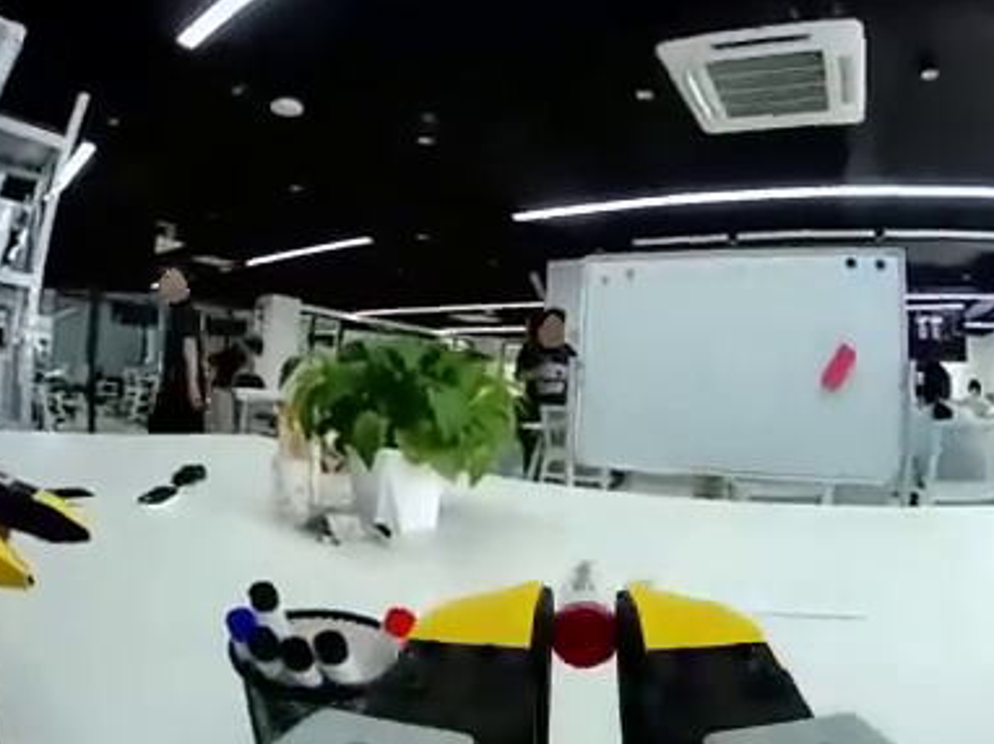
Q1. If a claw at its widest opening fit the whiteboard located at (x=706, y=349) with no room to spare, could it pick up the plant located at (x=438, y=401)?
A1. Yes

Q2. Is it a mistake to think the whiteboard located at (x=706, y=349) is larger in real life than the plant located at (x=438, y=401)?
A2. No

Q3. Which half of the frame is the better place to drop a tool that must not touch the whiteboard located at (x=706, y=349), left or right?
A3. Left

